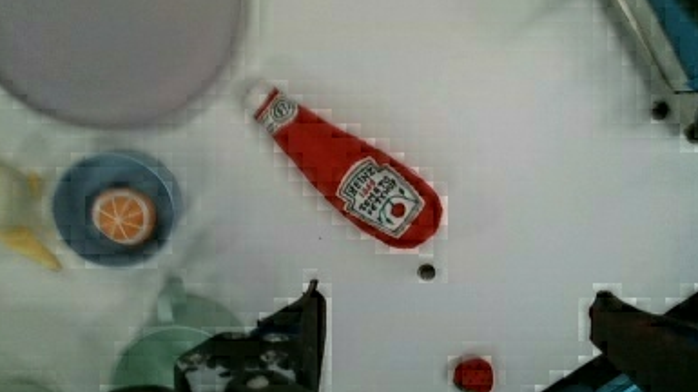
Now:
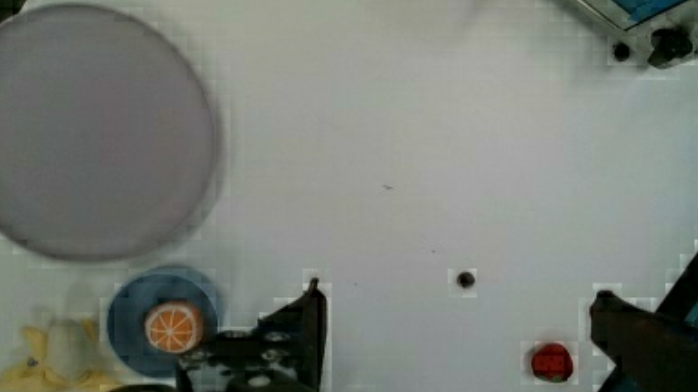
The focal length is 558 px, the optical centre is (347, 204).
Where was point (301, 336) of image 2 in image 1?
on the gripper
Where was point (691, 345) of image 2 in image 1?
on the gripper
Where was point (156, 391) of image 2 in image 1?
on the gripper
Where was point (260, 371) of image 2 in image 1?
on the gripper
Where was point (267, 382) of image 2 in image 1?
on the gripper
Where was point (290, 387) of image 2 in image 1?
on the gripper
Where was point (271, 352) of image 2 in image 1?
on the gripper
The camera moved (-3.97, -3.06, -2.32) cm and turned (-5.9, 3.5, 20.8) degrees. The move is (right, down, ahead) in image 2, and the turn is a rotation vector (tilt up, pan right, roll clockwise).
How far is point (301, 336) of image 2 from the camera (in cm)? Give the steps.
In image 1: it moves with the camera, so can't triangulate
Depth by eye: about 12.3 cm
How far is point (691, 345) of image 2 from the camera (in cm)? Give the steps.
In image 1: it moves with the camera, so can't triangulate
Depth by eye: about 12.4 cm
